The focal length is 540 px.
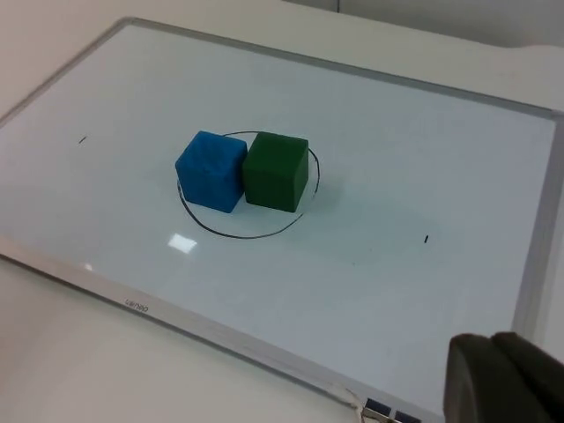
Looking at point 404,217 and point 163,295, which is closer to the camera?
point 163,295

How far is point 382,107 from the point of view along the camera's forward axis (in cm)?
59.8

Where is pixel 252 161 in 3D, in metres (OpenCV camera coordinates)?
(-0.025, -0.057, 0.472)

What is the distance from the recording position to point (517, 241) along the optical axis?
468 millimetres

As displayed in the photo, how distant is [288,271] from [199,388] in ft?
0.397

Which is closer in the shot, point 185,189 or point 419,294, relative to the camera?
point 419,294

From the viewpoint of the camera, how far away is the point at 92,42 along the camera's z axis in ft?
2.348

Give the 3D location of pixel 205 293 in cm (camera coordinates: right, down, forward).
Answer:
(-6.3, 5.6, 44.8)

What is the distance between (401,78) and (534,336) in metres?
0.341

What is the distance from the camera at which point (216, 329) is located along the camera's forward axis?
426 mm

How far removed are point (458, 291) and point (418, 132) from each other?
19.9cm

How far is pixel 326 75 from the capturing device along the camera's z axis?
644 millimetres

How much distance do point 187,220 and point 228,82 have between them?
221 mm

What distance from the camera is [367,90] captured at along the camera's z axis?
0.620 m

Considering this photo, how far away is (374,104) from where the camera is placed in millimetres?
602

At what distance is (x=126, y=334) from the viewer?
42.9 cm

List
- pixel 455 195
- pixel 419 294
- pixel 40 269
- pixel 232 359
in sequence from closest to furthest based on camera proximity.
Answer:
pixel 232 359 < pixel 419 294 < pixel 40 269 < pixel 455 195

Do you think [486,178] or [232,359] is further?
[486,178]

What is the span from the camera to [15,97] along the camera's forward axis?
64.7cm

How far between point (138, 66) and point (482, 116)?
1.355 ft

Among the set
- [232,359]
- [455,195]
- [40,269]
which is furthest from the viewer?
[455,195]

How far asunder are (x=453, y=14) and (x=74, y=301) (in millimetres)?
596

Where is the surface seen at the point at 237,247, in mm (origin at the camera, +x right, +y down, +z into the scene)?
(-39, 18, 478)
